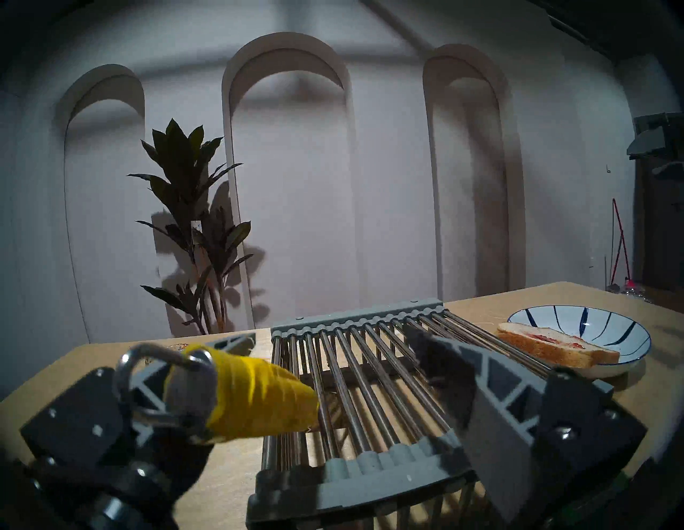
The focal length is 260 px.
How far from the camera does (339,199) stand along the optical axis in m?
1.794

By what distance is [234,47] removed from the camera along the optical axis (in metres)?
1.388

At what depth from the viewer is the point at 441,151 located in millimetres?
1879

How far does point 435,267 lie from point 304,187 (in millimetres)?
1055

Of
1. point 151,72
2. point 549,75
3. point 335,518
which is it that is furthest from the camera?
point 549,75

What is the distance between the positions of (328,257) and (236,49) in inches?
57.38

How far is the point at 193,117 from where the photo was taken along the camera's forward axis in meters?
1.407

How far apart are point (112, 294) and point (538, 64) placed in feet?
12.449

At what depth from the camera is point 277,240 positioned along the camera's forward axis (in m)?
1.775

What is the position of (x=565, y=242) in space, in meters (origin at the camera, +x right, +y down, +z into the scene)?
(1.921, -0.174, 1.921)

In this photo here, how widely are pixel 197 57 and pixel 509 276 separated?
278.3cm

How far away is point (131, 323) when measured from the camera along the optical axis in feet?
5.419

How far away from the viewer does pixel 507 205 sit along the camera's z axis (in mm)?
2015

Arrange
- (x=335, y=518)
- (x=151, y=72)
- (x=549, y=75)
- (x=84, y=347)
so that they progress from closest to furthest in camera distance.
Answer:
(x=335, y=518)
(x=84, y=347)
(x=151, y=72)
(x=549, y=75)

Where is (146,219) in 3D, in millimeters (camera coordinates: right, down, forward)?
(-1249, -288, 1584)

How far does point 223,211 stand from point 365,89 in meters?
1.158

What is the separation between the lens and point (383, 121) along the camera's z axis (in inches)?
62.77

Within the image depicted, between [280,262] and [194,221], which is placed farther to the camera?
[280,262]

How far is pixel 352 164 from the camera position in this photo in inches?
68.20

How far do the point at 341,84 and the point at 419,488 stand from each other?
6.805 ft

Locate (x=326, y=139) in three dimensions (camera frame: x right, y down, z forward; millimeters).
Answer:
(-65, -847, 1735)

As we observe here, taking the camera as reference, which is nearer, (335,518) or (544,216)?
(335,518)
